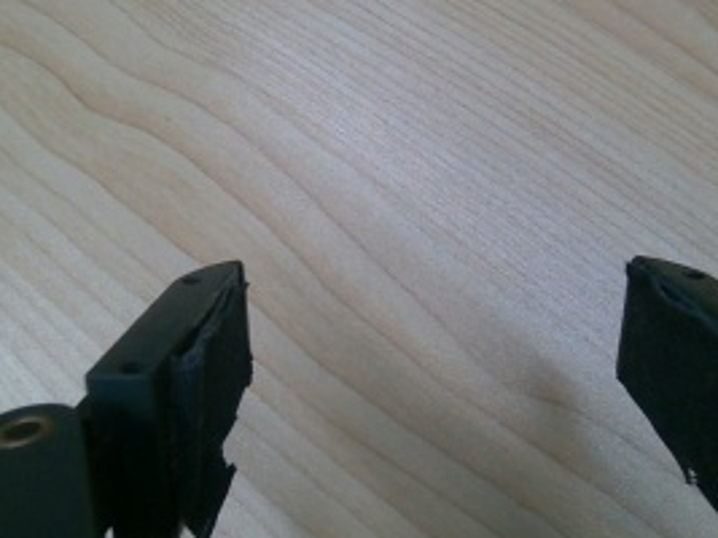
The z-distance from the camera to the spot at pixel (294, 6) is 168 millimetres.
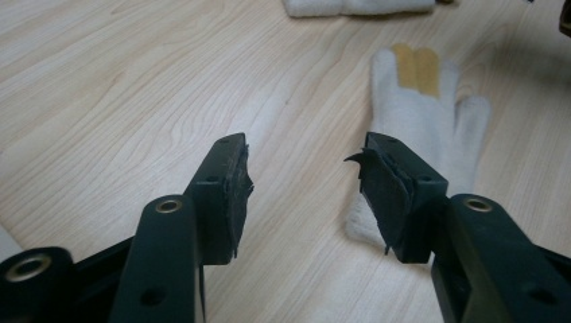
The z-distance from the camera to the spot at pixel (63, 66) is 234 millimetres.
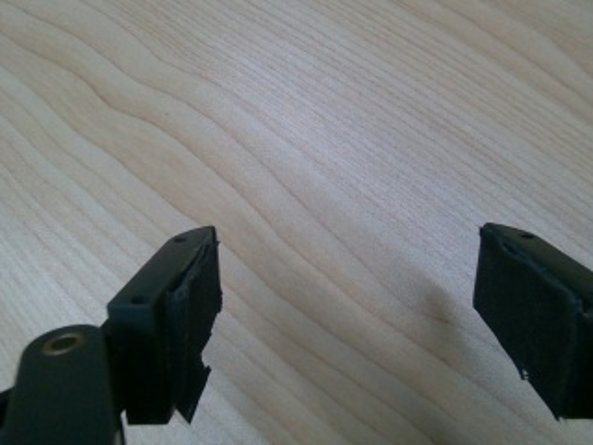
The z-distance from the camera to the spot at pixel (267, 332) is 121 millimetres.
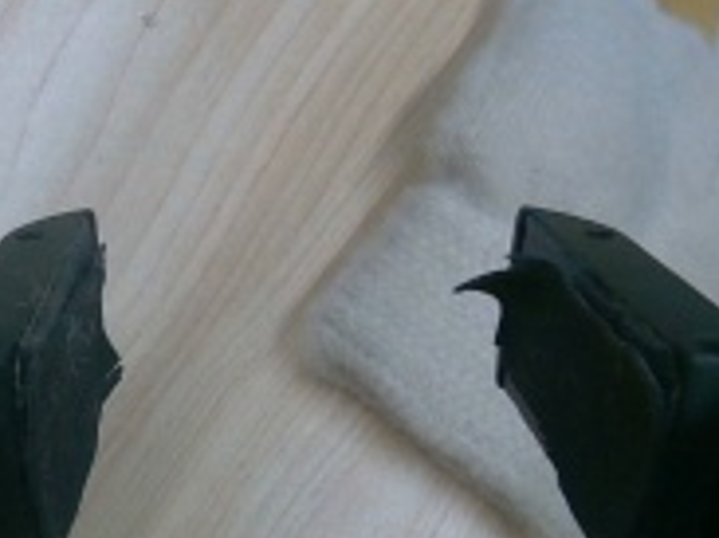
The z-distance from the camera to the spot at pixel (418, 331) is 185 millimetres.
